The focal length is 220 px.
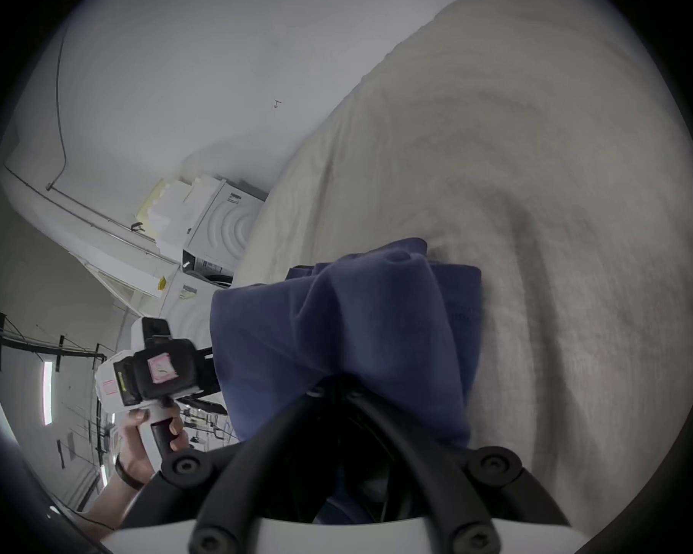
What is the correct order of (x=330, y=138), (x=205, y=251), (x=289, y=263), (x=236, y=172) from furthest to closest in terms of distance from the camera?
1. (x=236, y=172)
2. (x=205, y=251)
3. (x=330, y=138)
4. (x=289, y=263)

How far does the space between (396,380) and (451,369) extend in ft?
0.071

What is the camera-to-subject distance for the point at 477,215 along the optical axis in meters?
0.088

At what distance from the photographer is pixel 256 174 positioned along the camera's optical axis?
128.8cm

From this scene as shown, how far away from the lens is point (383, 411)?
71 mm

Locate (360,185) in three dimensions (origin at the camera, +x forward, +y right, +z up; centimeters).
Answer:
(19.9, 1.3, 8.9)

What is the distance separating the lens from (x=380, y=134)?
208 mm

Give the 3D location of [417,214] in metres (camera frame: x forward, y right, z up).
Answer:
(0.121, 0.042, 0.037)

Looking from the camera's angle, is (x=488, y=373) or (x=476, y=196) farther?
(x=476, y=196)

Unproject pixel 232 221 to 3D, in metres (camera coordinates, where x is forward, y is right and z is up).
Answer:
(1.148, -0.671, 0.331)

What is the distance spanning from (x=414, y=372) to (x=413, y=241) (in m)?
0.065

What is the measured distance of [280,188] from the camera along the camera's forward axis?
2.553 ft

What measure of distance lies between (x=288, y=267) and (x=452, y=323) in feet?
0.788

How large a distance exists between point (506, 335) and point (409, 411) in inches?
1.80

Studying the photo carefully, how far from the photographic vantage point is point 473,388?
0.211 feet

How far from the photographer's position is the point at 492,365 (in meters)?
0.062

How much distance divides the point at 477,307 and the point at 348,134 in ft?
1.114

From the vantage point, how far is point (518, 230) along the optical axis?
0.226 ft

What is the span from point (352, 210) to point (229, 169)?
150.0cm

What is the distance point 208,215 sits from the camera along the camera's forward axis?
3.470 ft

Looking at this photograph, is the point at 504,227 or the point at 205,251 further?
the point at 205,251

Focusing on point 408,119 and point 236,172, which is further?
point 236,172

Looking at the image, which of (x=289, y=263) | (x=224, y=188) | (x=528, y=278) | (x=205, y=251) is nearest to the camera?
(x=528, y=278)
